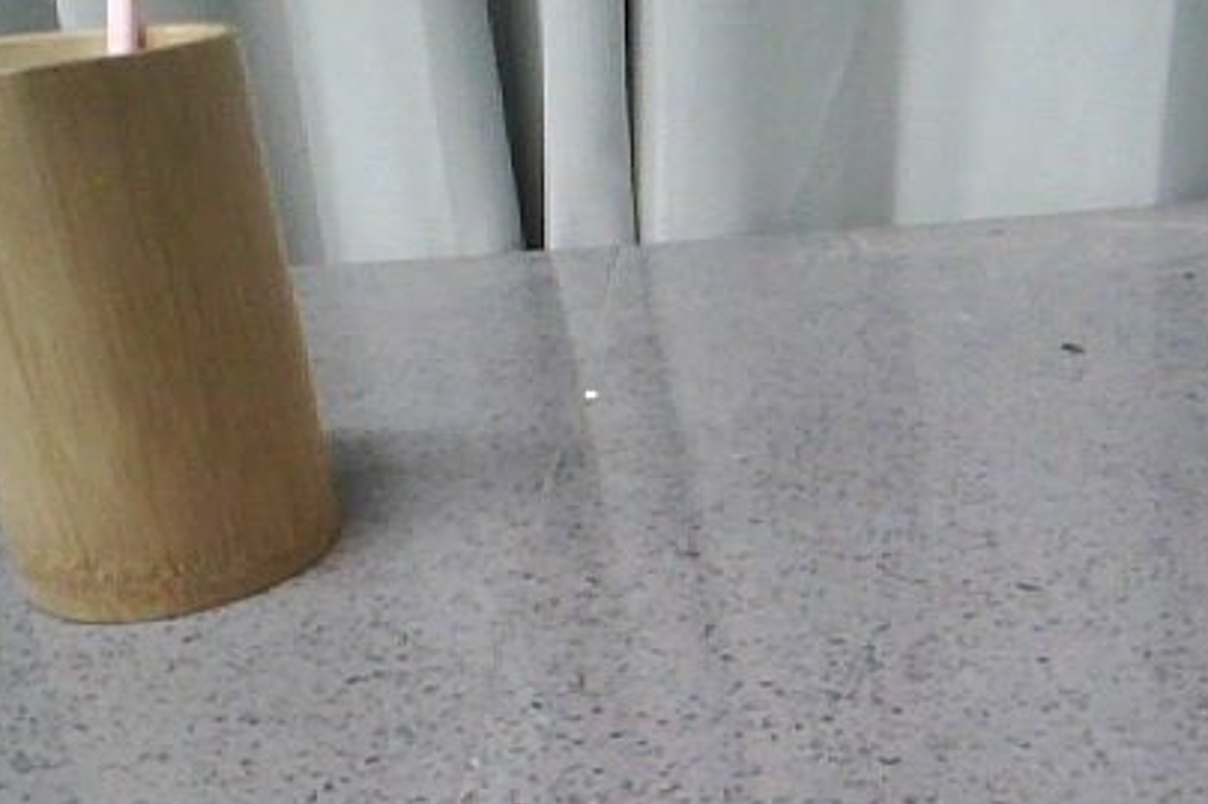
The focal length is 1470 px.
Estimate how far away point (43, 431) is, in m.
0.334
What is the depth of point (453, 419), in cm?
47.3
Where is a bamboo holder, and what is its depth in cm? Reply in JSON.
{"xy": [85, 207], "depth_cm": 31.4}
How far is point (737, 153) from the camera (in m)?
0.658
